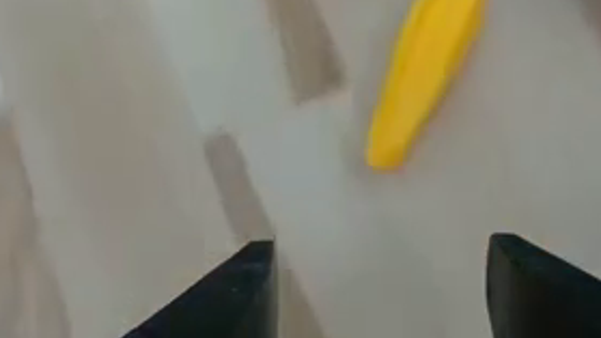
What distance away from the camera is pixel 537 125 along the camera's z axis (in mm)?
193

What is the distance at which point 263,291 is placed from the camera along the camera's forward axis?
8.9 centimetres

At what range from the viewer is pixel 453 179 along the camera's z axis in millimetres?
187

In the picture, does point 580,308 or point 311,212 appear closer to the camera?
point 580,308

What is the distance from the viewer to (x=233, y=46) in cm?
19.4

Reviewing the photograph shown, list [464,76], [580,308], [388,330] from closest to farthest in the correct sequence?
1. [580,308]
2. [388,330]
3. [464,76]

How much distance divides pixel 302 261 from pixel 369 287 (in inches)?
0.71

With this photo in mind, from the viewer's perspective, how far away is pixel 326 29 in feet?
0.648

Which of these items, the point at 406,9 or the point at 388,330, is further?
the point at 406,9

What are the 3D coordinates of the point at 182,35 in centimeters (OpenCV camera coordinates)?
(-3.3, -3.7, 19.5)

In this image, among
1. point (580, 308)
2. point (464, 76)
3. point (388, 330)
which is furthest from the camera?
point (464, 76)

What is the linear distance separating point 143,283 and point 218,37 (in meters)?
0.070

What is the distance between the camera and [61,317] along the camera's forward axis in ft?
0.564

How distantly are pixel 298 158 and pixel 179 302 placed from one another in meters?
0.107

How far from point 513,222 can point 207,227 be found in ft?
0.264

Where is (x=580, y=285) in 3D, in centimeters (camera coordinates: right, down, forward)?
(3.4, 1.4, 8.5)

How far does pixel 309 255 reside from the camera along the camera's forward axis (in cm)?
18.0

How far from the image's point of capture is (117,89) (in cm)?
18.9

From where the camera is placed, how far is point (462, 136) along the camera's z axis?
19.1 cm

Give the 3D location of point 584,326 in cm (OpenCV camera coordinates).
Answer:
(3.0, 1.7, 7.4)

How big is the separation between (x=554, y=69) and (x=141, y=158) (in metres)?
0.119

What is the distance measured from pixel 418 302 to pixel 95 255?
0.082 meters
